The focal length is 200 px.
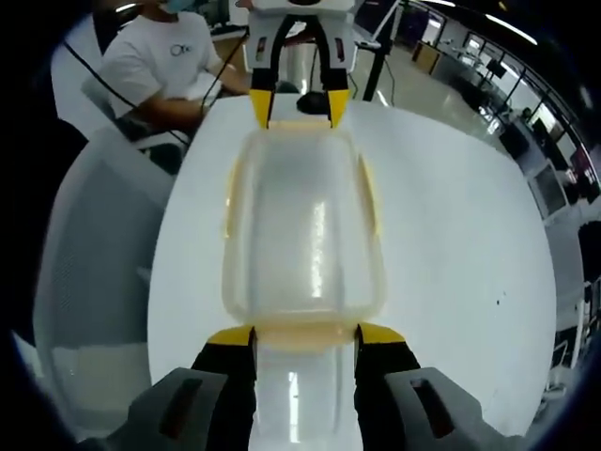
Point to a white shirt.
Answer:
(155,60)

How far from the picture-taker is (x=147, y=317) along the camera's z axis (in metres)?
0.196

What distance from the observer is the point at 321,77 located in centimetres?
15.3

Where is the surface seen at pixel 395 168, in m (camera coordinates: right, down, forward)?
(0.165, -0.111, 0.314)

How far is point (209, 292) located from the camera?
21.9 cm

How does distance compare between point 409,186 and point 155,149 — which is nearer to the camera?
point 409,186

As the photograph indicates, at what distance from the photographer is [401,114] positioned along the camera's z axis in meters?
0.400

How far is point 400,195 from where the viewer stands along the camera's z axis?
0.954ft

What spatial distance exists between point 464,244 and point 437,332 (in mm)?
161

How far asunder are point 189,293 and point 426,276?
0.324 meters

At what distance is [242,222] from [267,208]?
31 mm

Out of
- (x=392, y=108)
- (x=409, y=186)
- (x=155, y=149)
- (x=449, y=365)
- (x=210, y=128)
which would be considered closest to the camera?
(x=449, y=365)

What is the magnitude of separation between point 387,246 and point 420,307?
0.100 meters

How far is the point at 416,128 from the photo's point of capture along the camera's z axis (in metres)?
0.381

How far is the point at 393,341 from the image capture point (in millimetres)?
84

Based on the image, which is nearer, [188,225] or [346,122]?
[188,225]

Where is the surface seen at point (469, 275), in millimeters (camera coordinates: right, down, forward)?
(280, 75, 243)

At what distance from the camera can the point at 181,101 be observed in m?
0.451
